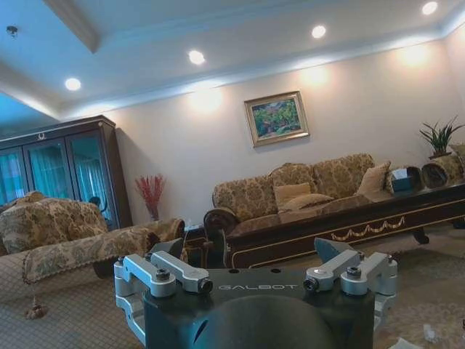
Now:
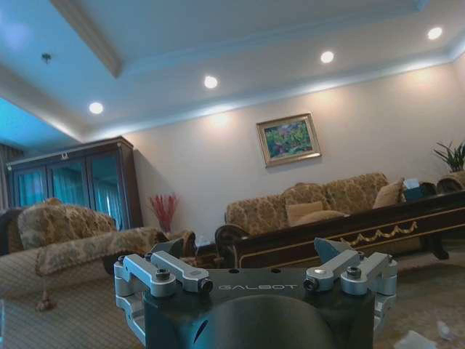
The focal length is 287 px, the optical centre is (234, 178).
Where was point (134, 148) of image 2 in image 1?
[117, 127]
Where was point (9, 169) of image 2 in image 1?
out of view
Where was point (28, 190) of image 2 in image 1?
[5, 173]
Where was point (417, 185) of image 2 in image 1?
[405, 176]
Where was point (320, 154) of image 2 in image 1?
[308, 133]
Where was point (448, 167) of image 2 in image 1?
[432, 148]
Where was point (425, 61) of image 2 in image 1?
[417, 37]
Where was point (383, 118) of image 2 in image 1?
[372, 97]
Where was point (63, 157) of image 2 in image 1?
[40, 137]
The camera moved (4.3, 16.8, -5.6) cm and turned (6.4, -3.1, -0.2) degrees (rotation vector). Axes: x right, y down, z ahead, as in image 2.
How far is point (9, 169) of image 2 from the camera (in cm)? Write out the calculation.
Match in image 1: out of view, so can't triangulate
Depth by eye ≈ 379.2 cm
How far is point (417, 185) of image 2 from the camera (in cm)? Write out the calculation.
Match in image 1: (405, 176)
Lens distortion: small
Corrected for the turn = (405, 176) rotated by (-6.4, 3.1, 0.2) degrees = (428, 209)
Disparity in y = 209 − 185 = 24 px
Pixels from centre = 209 − 178 = 31 px
Depth = (focal length × move down − pixels from centre × move ahead) ÷ disparity = (287 × 16.8 − 31 × (-5.6)) ÷ 24 = (4821.6 − (-173.6)) ÷ 24 = 4995.2 ÷ 24 = 208.1 cm
